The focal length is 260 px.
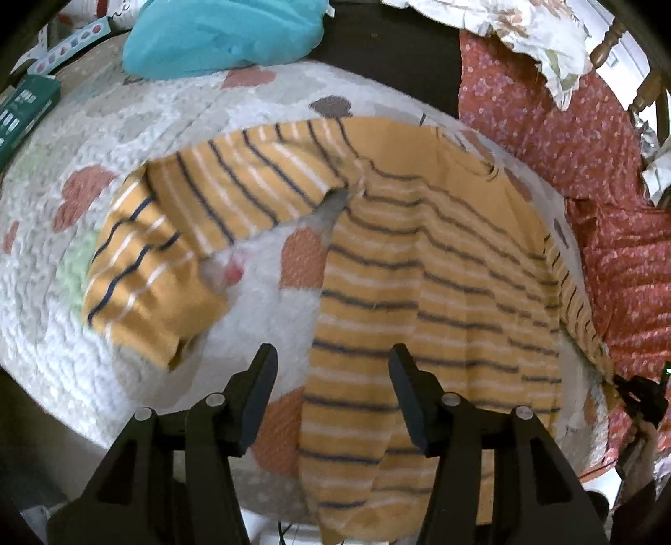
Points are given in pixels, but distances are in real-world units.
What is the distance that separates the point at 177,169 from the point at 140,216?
0.265ft

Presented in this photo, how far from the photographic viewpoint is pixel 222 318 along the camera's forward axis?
178 mm

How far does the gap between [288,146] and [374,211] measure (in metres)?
0.12

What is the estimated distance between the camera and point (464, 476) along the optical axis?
0.04 meters

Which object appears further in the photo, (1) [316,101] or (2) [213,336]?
(1) [316,101]

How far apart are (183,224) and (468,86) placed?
1.910 feet

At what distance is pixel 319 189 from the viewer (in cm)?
22.9

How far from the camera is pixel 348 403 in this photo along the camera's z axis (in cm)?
16.9

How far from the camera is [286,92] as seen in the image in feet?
1.02

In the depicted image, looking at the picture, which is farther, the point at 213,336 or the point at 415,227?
the point at 415,227

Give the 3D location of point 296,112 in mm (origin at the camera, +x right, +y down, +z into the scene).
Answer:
(-50, -236, 301)

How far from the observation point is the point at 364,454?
0.15 m

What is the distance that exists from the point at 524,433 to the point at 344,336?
14.5 centimetres

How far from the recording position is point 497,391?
0.19m

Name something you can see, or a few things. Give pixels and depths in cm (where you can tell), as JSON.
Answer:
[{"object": "striped yellow sweater", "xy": [419, 293], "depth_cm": 21.2}, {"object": "quilted mat", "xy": [50, 293]}, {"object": "teal cushion", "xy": [222, 33]}]

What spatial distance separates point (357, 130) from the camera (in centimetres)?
29.8

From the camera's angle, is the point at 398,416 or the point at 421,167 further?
the point at 421,167

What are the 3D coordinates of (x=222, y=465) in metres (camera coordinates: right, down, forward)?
(-0.028, 0.046, 0.048)
